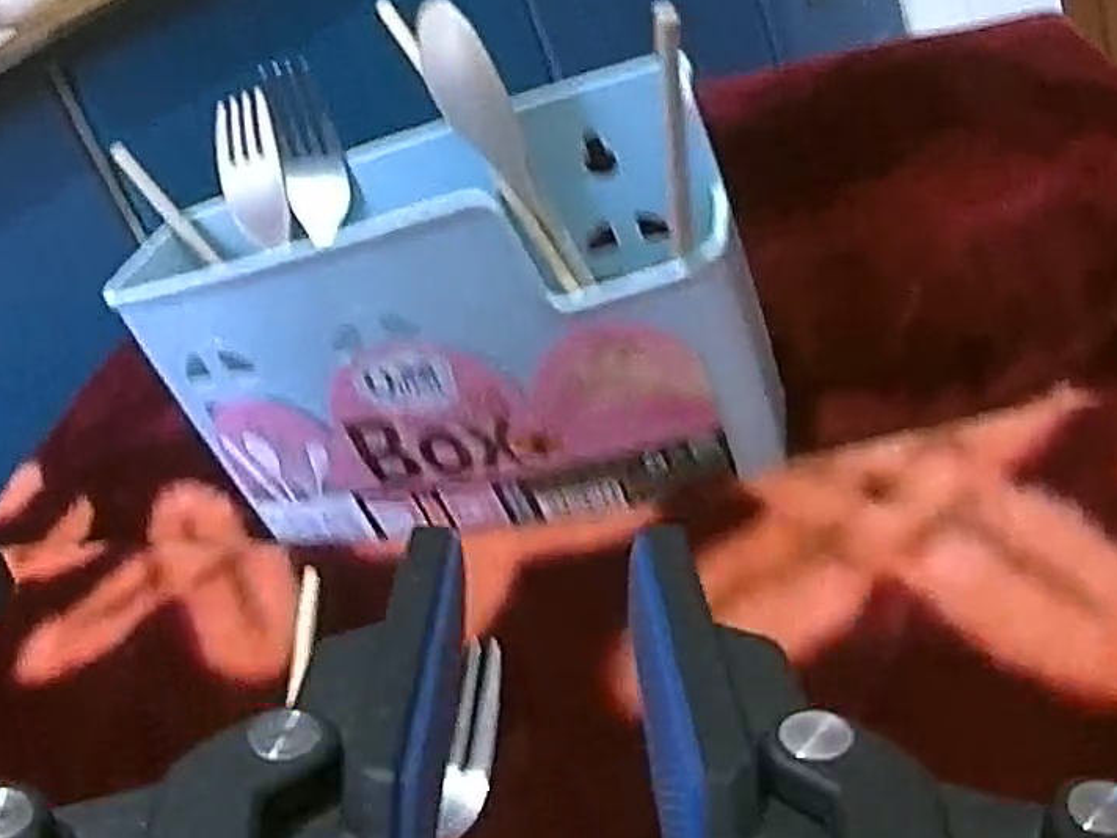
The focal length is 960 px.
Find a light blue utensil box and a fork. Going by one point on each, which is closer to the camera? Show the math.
Light blue utensil box: pixel (392, 380), depth ≈ 27.0 cm
Fork: pixel (243, 132), depth ≈ 31.9 cm
Comparison: 27.0 < 31.9
Answer: light blue utensil box
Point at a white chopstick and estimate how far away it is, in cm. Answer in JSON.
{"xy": [148, 189], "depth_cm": 32.5}
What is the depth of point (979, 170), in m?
0.352
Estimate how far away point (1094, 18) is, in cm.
125.5
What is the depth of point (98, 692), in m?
0.284
